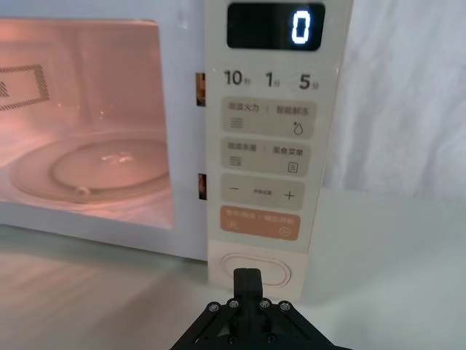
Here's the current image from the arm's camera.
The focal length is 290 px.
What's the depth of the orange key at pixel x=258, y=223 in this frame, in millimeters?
212mm.

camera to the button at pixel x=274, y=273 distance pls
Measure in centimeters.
23.0cm.

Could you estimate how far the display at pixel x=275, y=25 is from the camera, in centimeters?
15.5cm.

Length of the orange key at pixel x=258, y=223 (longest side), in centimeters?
5.8cm.

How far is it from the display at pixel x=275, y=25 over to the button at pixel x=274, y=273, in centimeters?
17.6cm.

